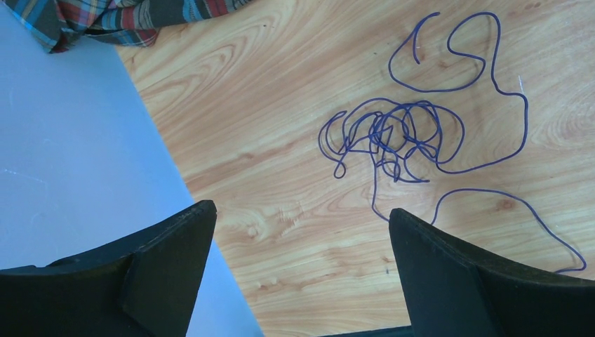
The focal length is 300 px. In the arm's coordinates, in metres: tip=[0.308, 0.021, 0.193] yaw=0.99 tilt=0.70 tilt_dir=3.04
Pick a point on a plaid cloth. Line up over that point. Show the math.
Plaid cloth: pixel (125, 22)
Spot straight below the gripper: (367, 147)
Error right in the picture ≈ -0.272 m
Error up in the picture ≈ 0.126 m
Picture right, in the arm's axes = (cos(yaw), sin(yaw)) = (cos(0.99), sin(0.99)) = (0.549, 0.836)
Picture up, in the arm's axes = (-sin(yaw), cos(yaw)) = (-0.836, 0.549)
Move = error right · picture right + error up · picture up = -0.272 · (0.549, 0.836) + 0.126 · (-0.836, 0.549) = (-0.255, -0.158) m
Goal = tip + move = (0.308, 0.021) + (-0.255, -0.158) = (0.053, -0.137) m
Distance to move = √((-0.255)² + (-0.158)²) = 0.300 m
Lined up already (within 0.02 m)? 0.300 ≥ 0.02, so no
